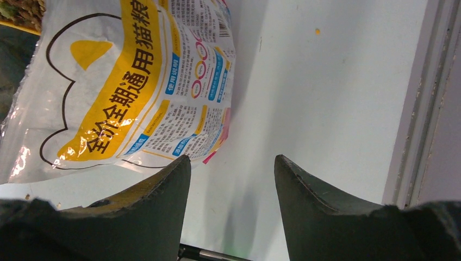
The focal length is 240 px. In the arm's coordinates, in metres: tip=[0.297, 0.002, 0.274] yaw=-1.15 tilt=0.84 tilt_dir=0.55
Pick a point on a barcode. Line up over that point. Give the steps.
Barcode: pixel (224, 30)
Going straight down, the gripper lands at: (255, 132)
Error right in the picture ≈ -0.030 m
Error up in the picture ≈ 0.133 m
Picture right, in the arm's axes = (cos(yaw), sin(yaw)) = (cos(-1.15), sin(-1.15)) = (0.408, -0.913)
Picture up, in the arm's axes = (-sin(yaw), cos(yaw)) = (0.913, 0.408)
Move = error right × picture right + error up × picture up = -0.030 × (0.408, -0.913) + 0.133 × (0.913, 0.408) = (0.109, 0.082) m
Goal = tip + move = (0.297, 0.002) + (0.109, 0.082) = (0.406, 0.084) m
Distance to move = √(0.109² + 0.082²) = 0.136 m
Lined up already (within 0.02 m)? 0.136 ≥ 0.02, so no
